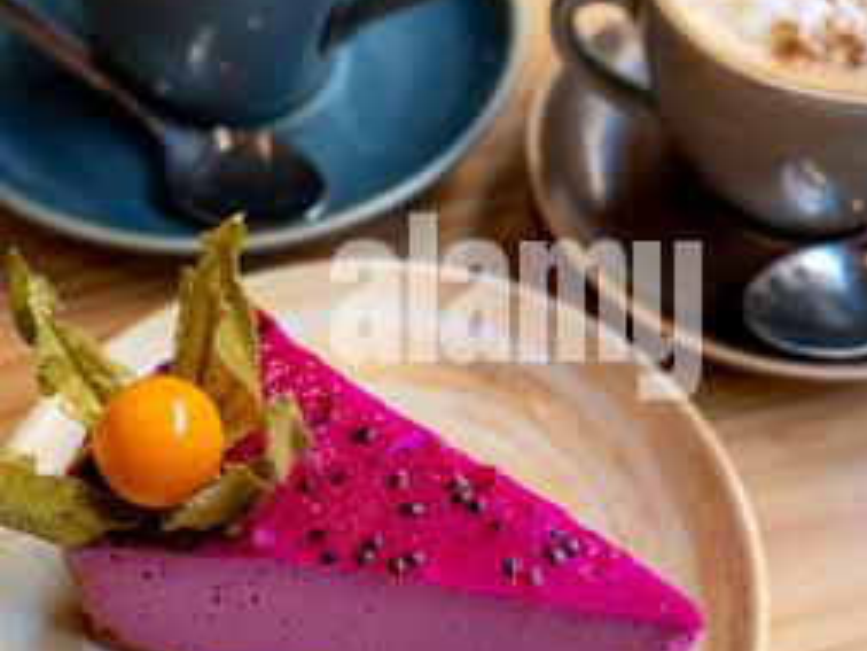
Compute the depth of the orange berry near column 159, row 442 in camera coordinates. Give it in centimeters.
41.7cm

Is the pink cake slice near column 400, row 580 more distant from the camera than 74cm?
No

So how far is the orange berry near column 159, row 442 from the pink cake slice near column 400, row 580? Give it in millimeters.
50mm

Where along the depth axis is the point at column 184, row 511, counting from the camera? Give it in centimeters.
42.6cm

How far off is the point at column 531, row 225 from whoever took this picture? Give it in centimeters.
52.9cm

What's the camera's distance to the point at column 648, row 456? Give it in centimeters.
46.7cm

